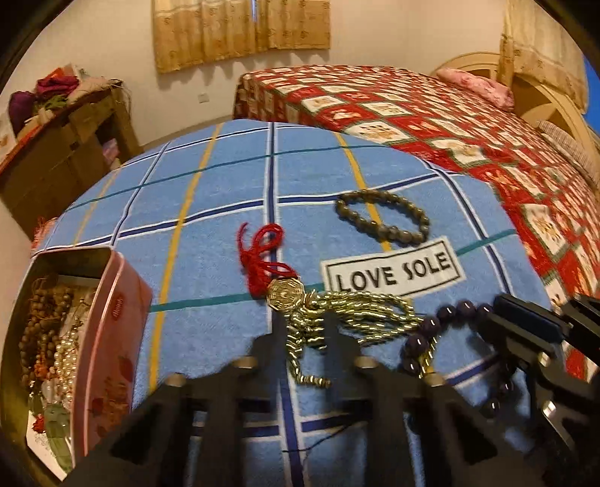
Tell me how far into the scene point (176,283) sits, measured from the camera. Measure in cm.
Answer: 14.2 cm
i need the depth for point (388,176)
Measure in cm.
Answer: 19.6 cm
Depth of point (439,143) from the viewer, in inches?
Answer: 11.2 in
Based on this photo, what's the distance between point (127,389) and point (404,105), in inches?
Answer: 24.1 in
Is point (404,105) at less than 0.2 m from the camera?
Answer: no
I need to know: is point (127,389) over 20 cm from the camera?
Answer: no
